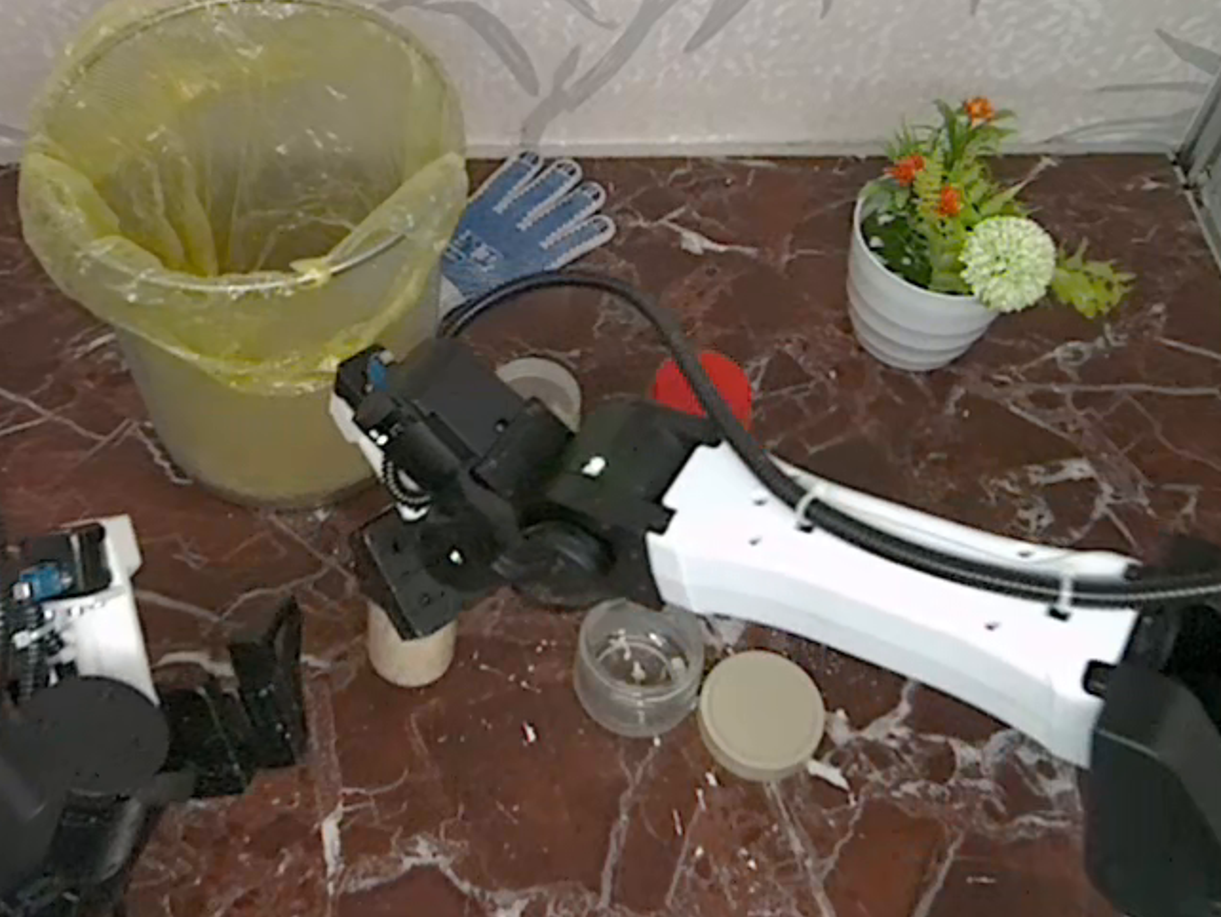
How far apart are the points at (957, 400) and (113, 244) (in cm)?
64.5
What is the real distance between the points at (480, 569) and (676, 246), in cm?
53.1
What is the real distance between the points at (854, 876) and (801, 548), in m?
0.415
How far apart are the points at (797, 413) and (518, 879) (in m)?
0.405
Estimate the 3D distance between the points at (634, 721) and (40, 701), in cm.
46.7
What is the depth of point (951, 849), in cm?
86.0
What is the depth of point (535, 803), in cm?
87.7
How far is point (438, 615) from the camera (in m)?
0.735
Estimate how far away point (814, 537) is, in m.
0.541
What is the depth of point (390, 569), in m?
0.732
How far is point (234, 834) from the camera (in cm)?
86.5
